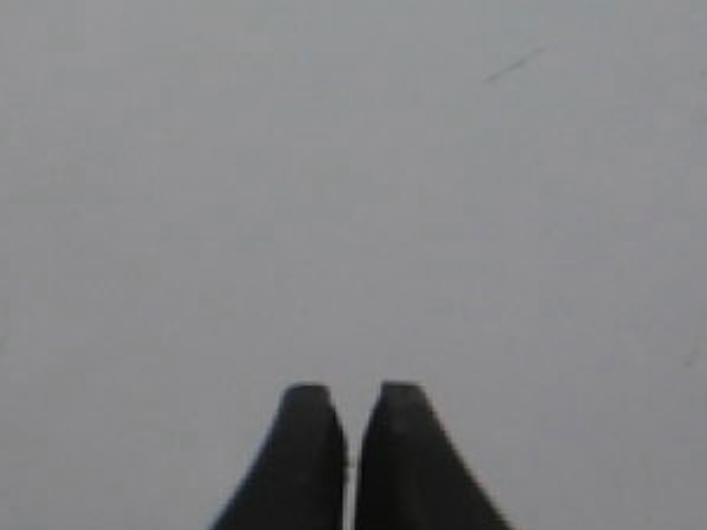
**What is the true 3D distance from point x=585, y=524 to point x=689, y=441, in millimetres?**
Around 26 mm.

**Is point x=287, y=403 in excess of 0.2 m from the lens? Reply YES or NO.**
NO.

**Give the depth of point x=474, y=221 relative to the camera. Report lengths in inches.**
Around 9.5 in.

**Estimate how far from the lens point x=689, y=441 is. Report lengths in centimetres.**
Around 23.1 cm.

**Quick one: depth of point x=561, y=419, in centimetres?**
Around 23.6 cm.

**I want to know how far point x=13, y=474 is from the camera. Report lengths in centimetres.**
Around 25.9 cm.

